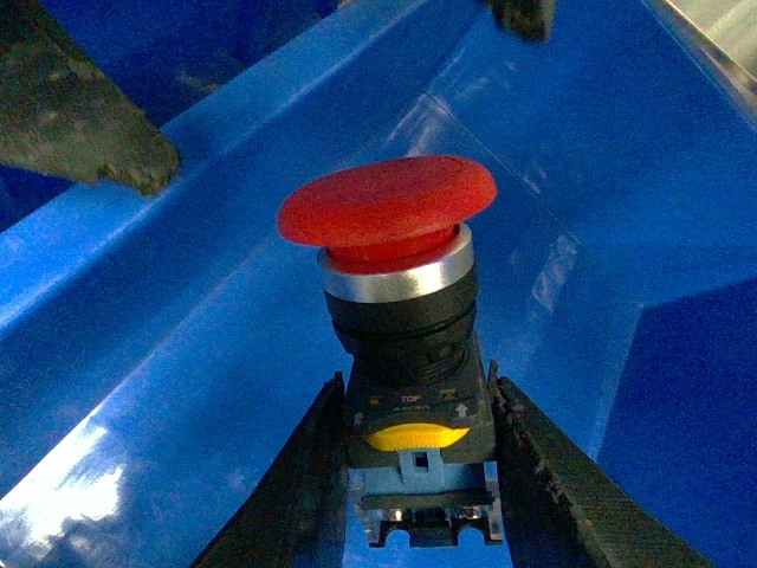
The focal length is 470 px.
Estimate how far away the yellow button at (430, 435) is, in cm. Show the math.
Real size ≈ 1.8 cm
Opposite edges: (366, 439), (466, 433)
Size in the image = √((466 − 366)² + (439 − 433)²) = 100 px
Depth = focal length × real size / size in the image = 470 × 1.8 / 100 = 8.5 cm
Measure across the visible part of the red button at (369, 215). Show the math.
Real size ≈ 3.9 cm
Opposite edges: (281, 233), (494, 190)
Size in the image = √((494 − 281)² + (233 − 190)²) = 217 px
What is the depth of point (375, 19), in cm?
18.9
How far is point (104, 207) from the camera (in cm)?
11.7
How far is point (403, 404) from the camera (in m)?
0.086
